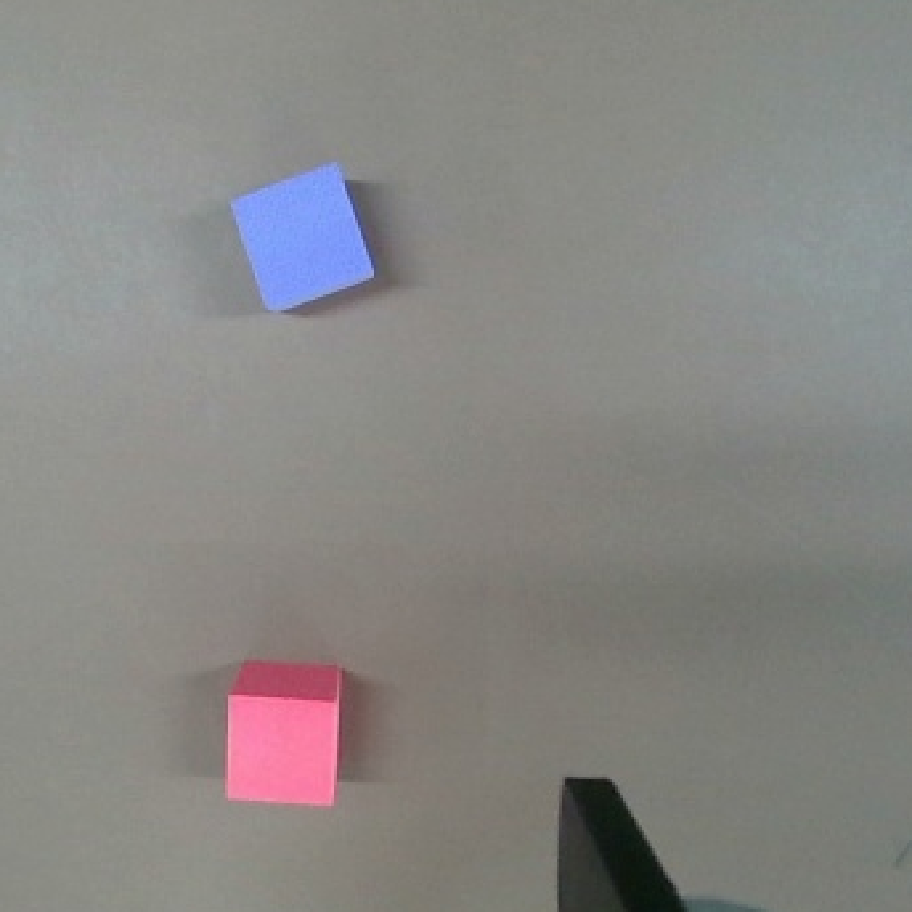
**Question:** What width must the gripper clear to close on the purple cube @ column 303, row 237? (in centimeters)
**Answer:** Just about 6.3 centimeters.

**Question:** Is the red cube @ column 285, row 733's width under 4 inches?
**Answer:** Yes

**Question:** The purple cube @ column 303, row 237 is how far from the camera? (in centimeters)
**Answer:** Estimated at 54.0 centimeters.

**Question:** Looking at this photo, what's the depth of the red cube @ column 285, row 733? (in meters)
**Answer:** Somewhere near 0.575 meters.

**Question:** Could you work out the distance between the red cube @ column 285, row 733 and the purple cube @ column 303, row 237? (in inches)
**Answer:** About 10.7 inches apart.

